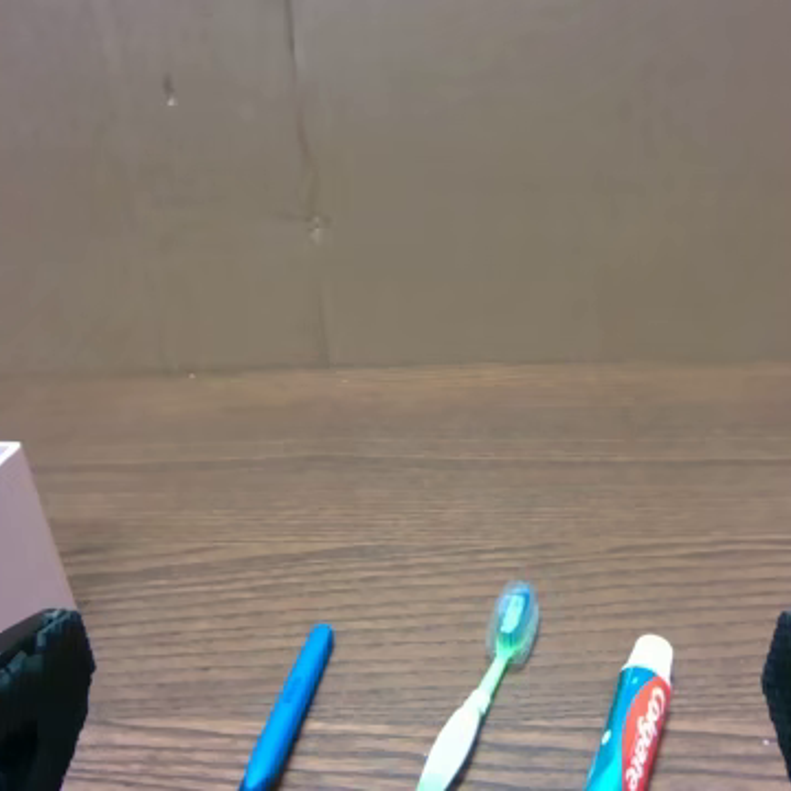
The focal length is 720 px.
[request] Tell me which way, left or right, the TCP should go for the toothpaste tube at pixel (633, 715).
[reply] right
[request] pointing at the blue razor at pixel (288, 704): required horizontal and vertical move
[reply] 0.055 metres to the left / 0.173 metres down
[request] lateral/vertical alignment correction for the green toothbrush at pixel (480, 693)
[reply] 0.026 metres to the right / 0.173 metres down
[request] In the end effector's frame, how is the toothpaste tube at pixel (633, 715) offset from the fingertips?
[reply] 0.084 metres to the right / 0.158 metres down / 0.129 metres forward
